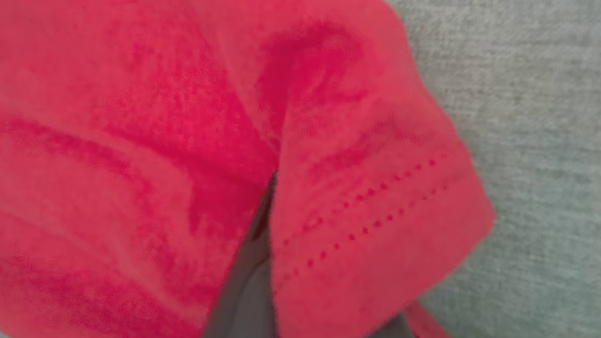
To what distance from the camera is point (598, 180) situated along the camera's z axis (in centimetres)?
7.8

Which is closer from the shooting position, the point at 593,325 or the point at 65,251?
the point at 593,325

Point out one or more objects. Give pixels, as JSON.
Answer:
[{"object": "red hem", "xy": [373, 215]}]

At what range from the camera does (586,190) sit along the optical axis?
0.259 ft

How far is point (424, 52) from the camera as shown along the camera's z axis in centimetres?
8.3

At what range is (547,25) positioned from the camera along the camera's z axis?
0.245ft

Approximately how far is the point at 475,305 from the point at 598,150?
0.134 ft

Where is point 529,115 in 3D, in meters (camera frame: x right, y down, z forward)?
(0.045, -0.011, 0.080)

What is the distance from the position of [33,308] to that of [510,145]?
6.67 inches

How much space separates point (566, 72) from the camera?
7.5 centimetres

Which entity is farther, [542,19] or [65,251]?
[65,251]

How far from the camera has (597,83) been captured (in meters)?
0.074

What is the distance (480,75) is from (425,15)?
0.054 feet

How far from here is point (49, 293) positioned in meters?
0.151

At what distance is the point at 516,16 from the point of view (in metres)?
0.076

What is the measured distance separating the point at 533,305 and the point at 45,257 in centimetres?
15.9

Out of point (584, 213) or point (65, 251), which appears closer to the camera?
point (584, 213)

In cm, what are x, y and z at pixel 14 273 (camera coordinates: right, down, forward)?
(-11.1, 4.1, 15.5)
